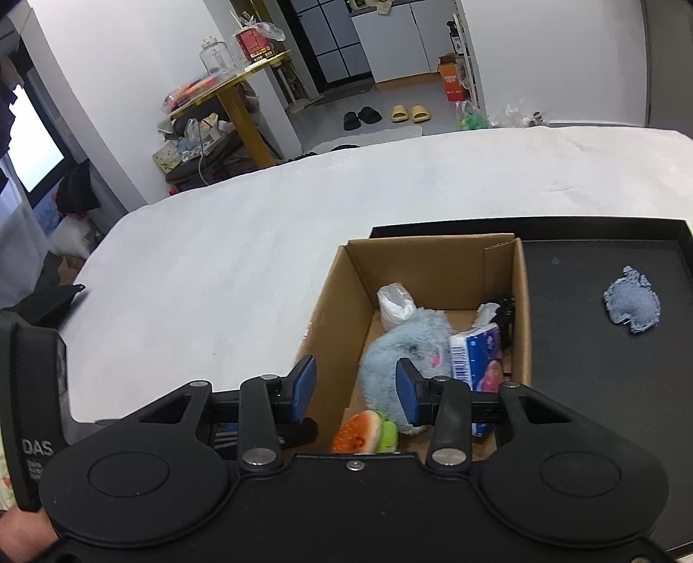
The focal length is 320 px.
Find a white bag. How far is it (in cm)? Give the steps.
Position in the image: (394, 303)
Edge pixels: (379, 311), (411, 295)
Size in pixels = sqrt((411 - 379)^2 + (311 - 295)^2) = 36 px
Actual size ≈ 3.2 cm
Depth = focal length * actual size / size in pixels = 320 * 3.2 / 36 = 28.4 cm
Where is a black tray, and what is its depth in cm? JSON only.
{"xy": [584, 346], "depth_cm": 24.5}
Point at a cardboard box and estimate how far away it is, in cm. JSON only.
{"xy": [333, 303], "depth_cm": 26.8}
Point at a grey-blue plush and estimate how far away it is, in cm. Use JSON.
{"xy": [402, 346], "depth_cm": 23.2}
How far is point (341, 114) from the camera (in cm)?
220.9
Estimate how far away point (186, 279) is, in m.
0.562
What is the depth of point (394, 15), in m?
1.794
